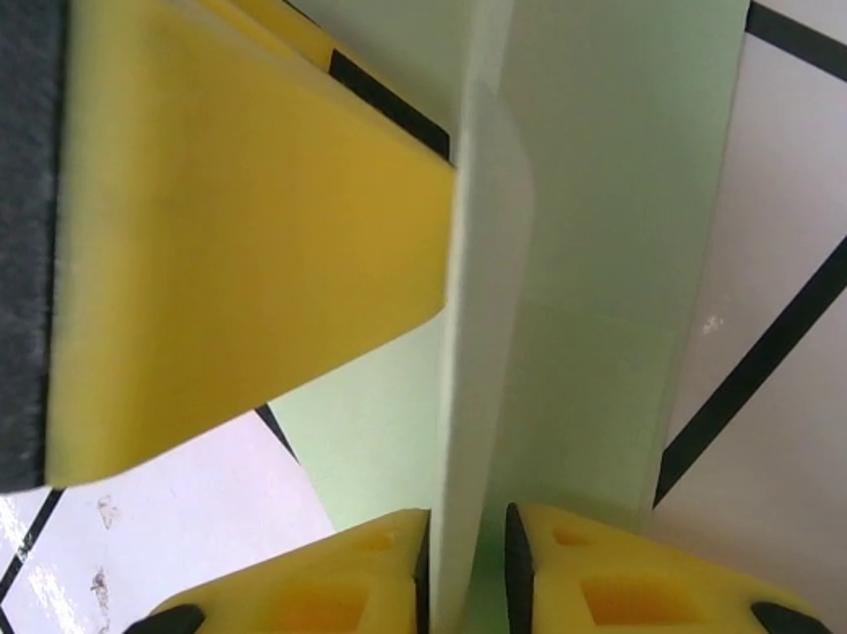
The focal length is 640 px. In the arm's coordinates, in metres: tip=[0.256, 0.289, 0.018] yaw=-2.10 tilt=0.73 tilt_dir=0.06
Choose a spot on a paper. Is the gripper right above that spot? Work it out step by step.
Paper: at (623, 153)
Where the gripper would land: (480, 538)
Error right in the image: about 0.023 m
Error up in the image: about 0.056 m
Image right, in the arm's axes = (cos(yaw), sin(yaw)) = (cos(-2.10), sin(-2.10)) = (-0.505, -0.863)
Image up, in the arm's axes = (-sin(yaw), cos(yaw)) = (0.863, -0.505)
Move = error right * image right + error up * image up = 0.023 * (-0.505, -0.863) + 0.056 * (0.863, -0.505) = (0.037, -0.048) m
Goal = tip + move = (0.256, 0.289) + (0.037, -0.048) = (0.293, 0.241) m
Length of the move = sqrt(0.037^2 + (-0.048)^2) = 0.061 m
Lined up (within 0.02 m)? 0.061 >= 0.02, so no
